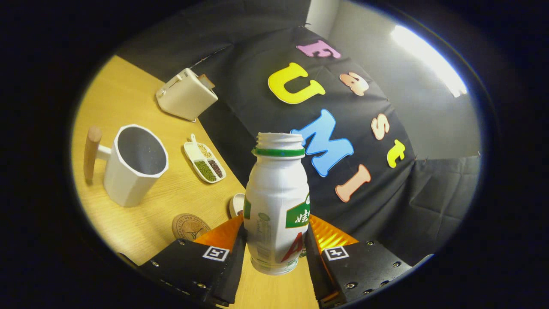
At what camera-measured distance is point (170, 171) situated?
0.839 ft

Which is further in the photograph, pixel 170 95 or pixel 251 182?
pixel 170 95

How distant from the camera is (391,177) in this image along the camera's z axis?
0.831 meters

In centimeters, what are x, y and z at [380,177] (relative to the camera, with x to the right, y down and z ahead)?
(75.7, 14.9, 84.0)

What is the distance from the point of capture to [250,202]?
9.9cm

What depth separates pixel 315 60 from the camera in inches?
31.12

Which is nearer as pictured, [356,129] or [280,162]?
[280,162]

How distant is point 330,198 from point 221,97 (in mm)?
1018

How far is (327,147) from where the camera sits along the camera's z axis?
802mm

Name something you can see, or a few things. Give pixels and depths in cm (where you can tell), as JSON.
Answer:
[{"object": "round coaster", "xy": [191, 226], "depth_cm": 19.0}, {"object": "bottle", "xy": [277, 206], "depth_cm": 9.0}, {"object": "table", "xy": [128, 98]}, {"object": "cup", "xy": [135, 165]}]

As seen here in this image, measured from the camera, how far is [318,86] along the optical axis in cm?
79.1

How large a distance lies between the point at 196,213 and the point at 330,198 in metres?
0.791

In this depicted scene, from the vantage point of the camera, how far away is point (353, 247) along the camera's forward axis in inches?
2.49

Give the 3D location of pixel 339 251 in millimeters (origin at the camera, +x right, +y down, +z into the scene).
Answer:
(38, 65, 63)

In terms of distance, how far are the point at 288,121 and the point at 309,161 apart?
0.292m

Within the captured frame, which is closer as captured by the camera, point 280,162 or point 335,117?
point 280,162

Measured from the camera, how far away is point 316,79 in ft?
2.593

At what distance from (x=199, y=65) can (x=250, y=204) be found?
1.309 metres
